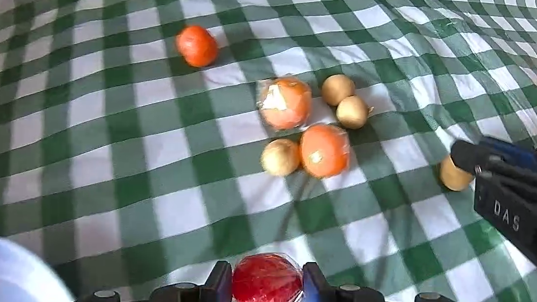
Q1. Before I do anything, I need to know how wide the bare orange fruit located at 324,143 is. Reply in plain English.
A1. 3.3 centimetres or so.

